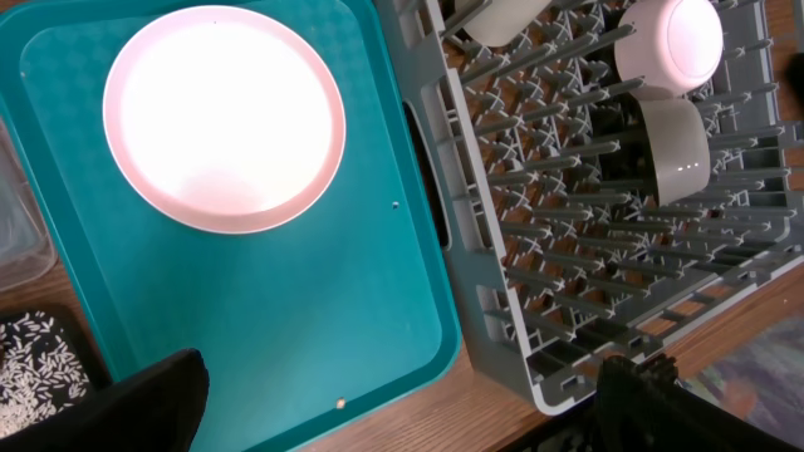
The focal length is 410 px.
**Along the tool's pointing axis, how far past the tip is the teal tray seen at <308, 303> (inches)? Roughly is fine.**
10 inches.

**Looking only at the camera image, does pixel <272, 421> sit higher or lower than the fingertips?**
Lower.

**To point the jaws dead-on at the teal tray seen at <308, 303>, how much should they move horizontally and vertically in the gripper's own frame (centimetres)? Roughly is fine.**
Left: 9 centimetres, down: 16 centimetres.

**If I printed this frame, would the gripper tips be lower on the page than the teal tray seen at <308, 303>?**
Yes.

